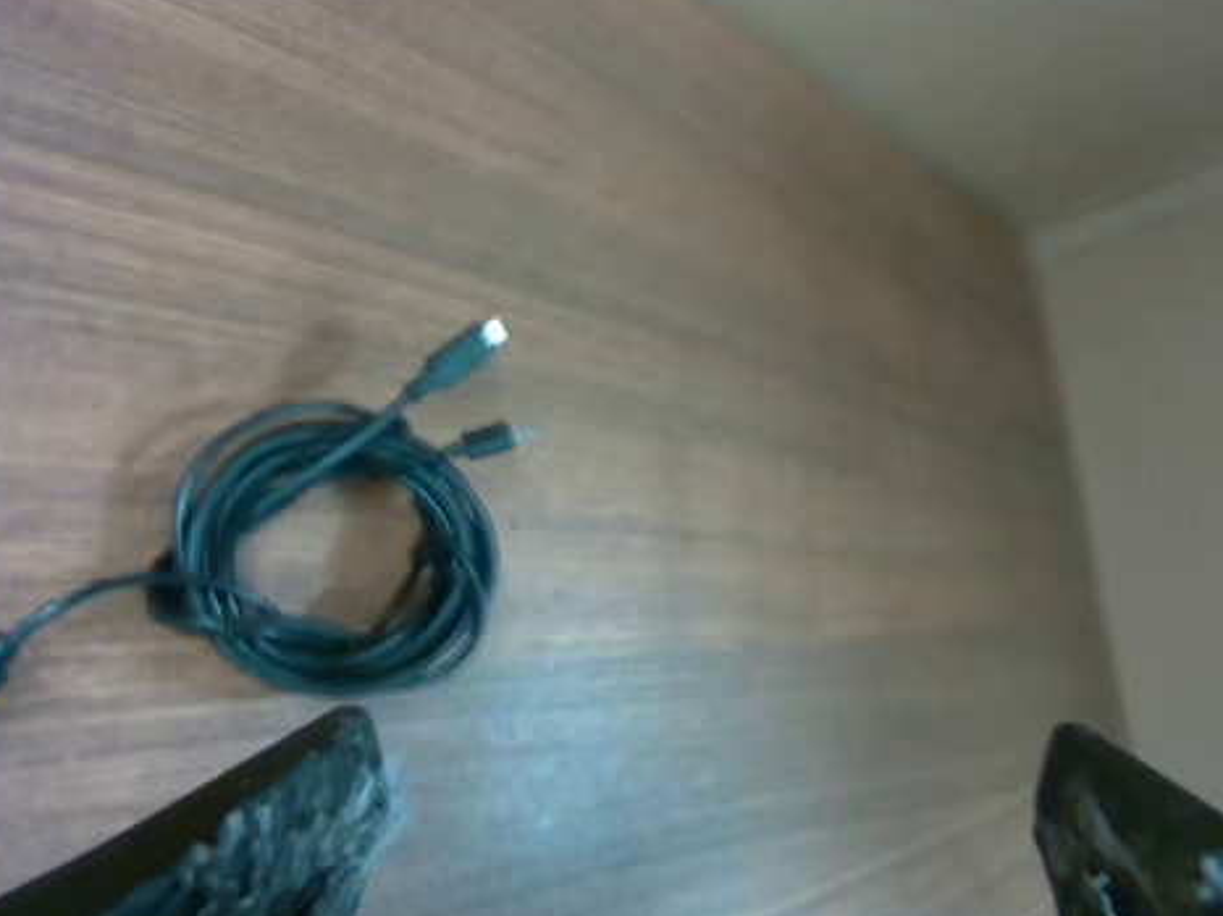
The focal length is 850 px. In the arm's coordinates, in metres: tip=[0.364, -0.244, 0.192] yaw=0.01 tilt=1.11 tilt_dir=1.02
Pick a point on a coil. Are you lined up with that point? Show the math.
Coil: pixel (331, 552)
Where the gripper would land, going straight down: (149, 791)
Error right in the image ≈ 0.035 m
Error up in the image ≈ 0.074 m
Image right, in the arm's axes = (cos(yaw), sin(yaw)) = (cos(0.01), sin(0.01)) = (1.000, 0.010)
Image up, in the arm's axes = (-sin(yaw), cos(yaw)) = (-0.010, 1.000)
Move = error right × image right + error up × image up = 0.035 × (1.000, 0.010) + 0.074 × (-0.010, 1.000) = (0.034, 0.074) m
New position = tip + move = (0.364, -0.244) + (0.034, 0.074) = (0.398, -0.170) m
Length of the move = √(0.034² + 0.074²) = 0.081 m
Lined up (within 0.02 m)? 0.081 ≥ 0.02, so no
